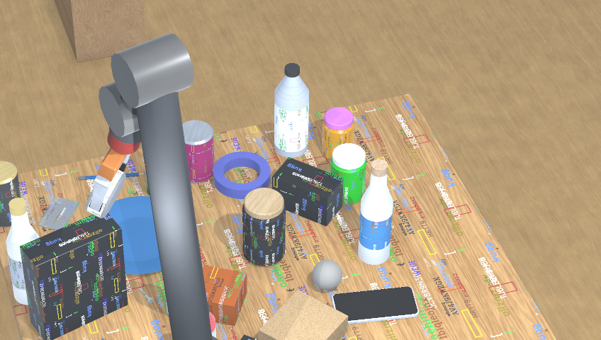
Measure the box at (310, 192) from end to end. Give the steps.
Physical size: about 14.8 cm
Edge pixels: (272, 177), (341, 205)
Size in the image = sqrt((341 - 272)^2 + (205 - 177)^2) = 74 px
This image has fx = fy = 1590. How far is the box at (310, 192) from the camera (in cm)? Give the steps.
Distance from the camera = focal length * physical size / size in the image = 1590 * 14.8 / 74 = 318.0 cm
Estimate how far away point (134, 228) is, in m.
3.096
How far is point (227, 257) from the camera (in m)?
3.047
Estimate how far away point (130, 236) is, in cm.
307.9
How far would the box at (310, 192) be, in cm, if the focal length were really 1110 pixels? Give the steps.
Distance from the camera = focal length * physical size / size in the image = 1110 * 14.8 / 74 = 222.0 cm
